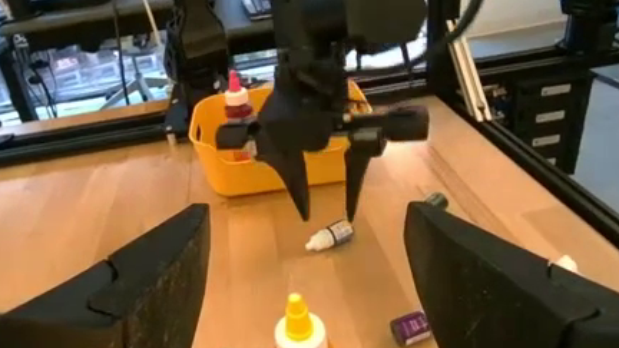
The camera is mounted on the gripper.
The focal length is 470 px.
Operator: How far off is point <314, 33> from whoever took this picture? Reply in plain English.
Robot: Seen from the camera, point <314, 33> lies at a depth of 33.4 cm.
Operator: depth from camera for point <285, 56>
Reply in plain English.
Robot: Point <285, 56> appears at a camera distance of 35.5 cm.
Operator: the camera and point <565, 75> less than 160 cm apart? (yes/no)
Robot: Yes
